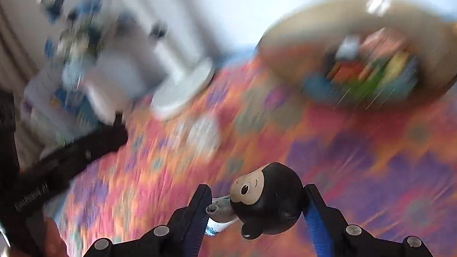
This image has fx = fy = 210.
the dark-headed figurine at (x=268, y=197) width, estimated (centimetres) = 4
